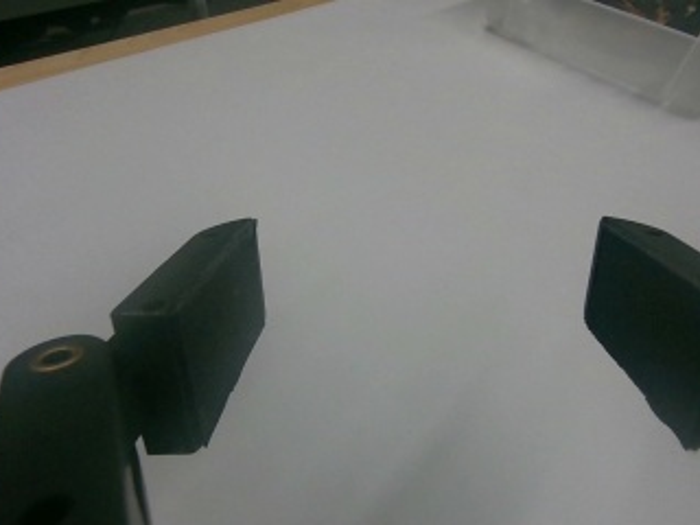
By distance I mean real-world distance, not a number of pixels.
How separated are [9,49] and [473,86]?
5.764ft

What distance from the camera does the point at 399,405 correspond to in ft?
0.580

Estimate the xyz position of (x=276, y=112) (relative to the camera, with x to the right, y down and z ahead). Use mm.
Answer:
(-48, -99, 320)

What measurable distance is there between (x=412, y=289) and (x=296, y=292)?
52mm

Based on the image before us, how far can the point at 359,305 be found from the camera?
0.687ft

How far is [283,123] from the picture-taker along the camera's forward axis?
310 millimetres

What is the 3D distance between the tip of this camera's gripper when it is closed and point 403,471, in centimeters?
9.3

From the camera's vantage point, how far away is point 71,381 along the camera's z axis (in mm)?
69

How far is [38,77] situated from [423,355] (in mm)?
329

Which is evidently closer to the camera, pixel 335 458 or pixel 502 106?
pixel 335 458

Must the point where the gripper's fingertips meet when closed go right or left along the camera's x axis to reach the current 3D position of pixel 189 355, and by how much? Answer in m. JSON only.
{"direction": "left", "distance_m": 0.040}

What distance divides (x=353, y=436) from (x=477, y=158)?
19.3 cm

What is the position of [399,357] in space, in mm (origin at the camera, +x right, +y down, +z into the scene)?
(20, 39, 191)

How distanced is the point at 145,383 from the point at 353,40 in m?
0.391

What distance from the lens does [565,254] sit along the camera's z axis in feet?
0.767

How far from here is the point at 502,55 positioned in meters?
0.400

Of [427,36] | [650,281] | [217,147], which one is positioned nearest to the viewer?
[650,281]

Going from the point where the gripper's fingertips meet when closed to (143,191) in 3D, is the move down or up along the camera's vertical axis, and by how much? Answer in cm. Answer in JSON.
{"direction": "up", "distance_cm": 3.3}

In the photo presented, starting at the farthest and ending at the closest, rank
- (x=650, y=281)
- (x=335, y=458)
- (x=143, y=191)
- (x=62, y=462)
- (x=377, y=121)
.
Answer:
1. (x=377, y=121)
2. (x=143, y=191)
3. (x=335, y=458)
4. (x=650, y=281)
5. (x=62, y=462)

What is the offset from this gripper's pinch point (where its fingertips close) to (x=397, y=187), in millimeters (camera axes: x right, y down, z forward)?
(12, -38, 162)

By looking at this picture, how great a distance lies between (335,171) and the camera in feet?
0.907

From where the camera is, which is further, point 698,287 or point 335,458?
point 335,458

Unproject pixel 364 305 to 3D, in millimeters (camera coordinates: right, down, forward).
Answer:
(7, 19, 209)

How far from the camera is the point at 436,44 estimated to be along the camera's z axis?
1.340 ft

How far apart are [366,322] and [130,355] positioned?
5.24 inches

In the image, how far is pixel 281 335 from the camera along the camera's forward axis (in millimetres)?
198
